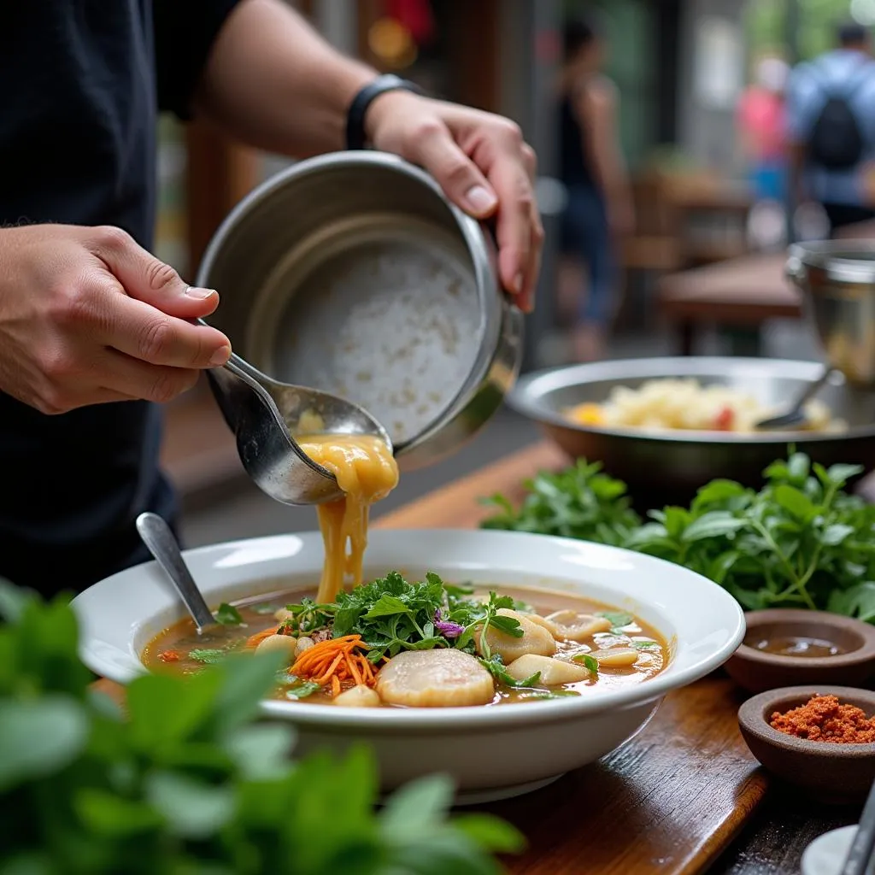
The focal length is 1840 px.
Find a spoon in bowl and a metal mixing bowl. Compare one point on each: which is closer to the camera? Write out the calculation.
Spoon in bowl: pixel (174, 567), depth ≈ 85.9 cm
Metal mixing bowl: pixel (370, 296), depth ≈ 102.3 cm
Depths: 85.9 < 102.3
Answer: spoon in bowl
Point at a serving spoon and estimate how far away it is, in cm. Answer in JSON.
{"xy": [278, 430], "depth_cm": 82.9}
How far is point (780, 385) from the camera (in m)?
1.291
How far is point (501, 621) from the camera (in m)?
0.805
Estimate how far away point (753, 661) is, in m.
0.832
